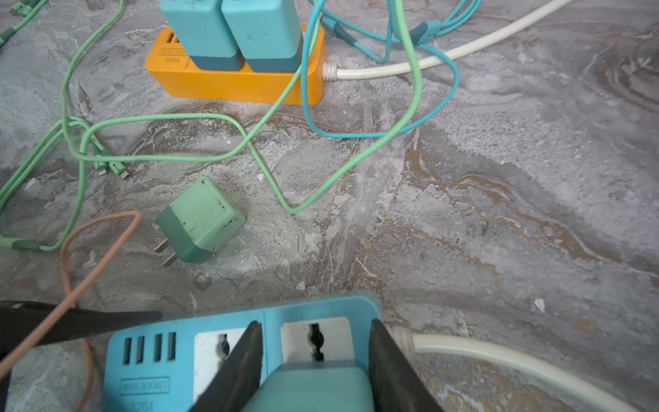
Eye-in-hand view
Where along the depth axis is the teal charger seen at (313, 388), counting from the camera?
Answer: approximately 7.5 centimetres
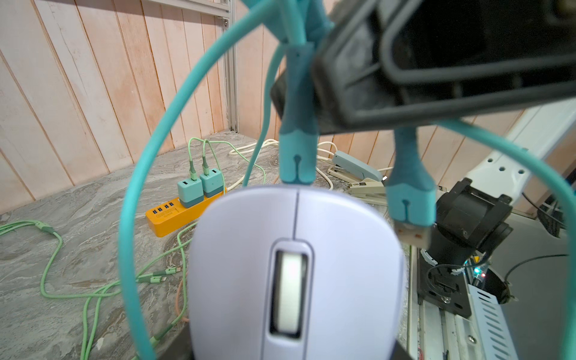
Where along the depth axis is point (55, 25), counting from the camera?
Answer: approximately 39.4 centimetres
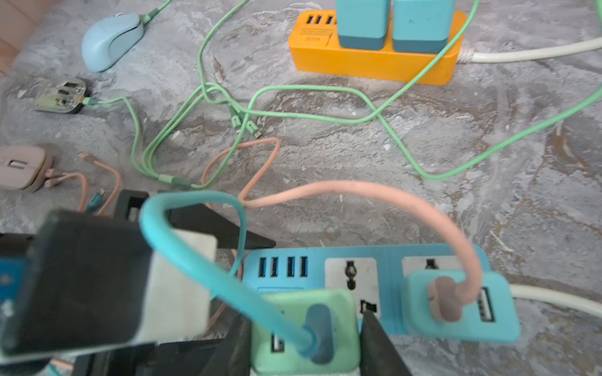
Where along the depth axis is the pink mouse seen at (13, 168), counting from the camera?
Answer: approximately 33.3 centimetres
